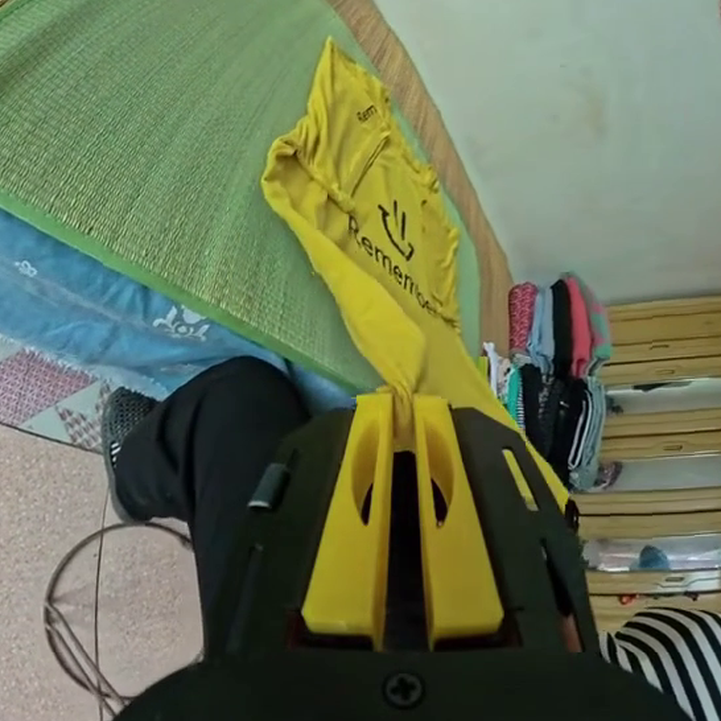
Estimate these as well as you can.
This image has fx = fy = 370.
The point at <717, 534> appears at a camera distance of 94.9 centimeters.
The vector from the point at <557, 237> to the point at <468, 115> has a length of 66.4 centimeters.
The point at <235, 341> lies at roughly 33.5 centimeters from the camera.
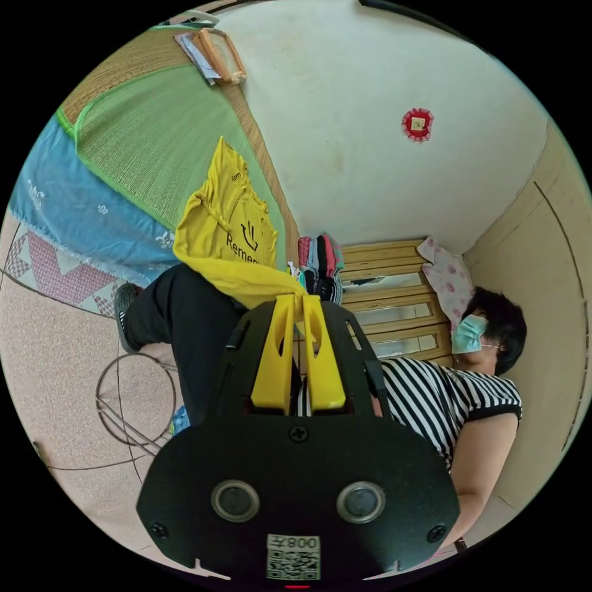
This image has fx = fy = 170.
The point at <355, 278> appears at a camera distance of 181.7 centimeters.
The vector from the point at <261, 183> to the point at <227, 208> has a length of 44.8 centimeters.
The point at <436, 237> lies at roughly 175.3 centimeters from the camera.
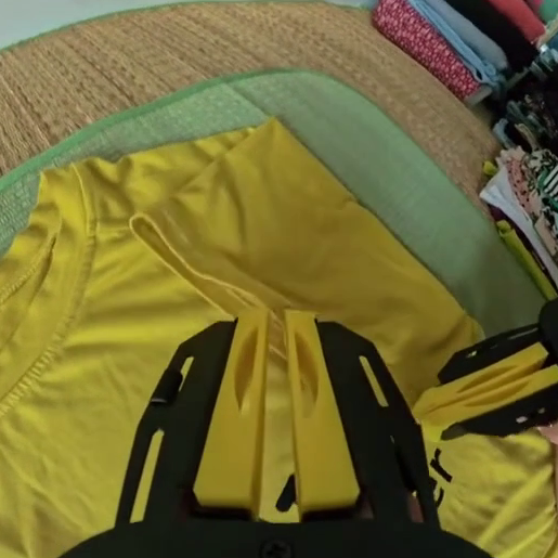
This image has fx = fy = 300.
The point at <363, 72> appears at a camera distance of 45.5 centimeters.
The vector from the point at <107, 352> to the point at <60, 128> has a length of 21.4 centimeters.
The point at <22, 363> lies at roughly 14.3 centimeters from the camera.
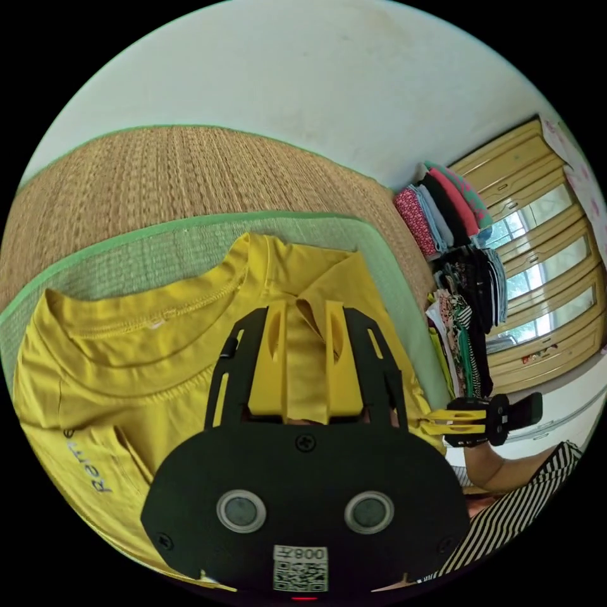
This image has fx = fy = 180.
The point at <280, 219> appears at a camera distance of 23.6 centimeters.
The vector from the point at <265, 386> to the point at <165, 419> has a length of 11.6 centimeters.
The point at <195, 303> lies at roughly 14.1 centimeters from the camera.
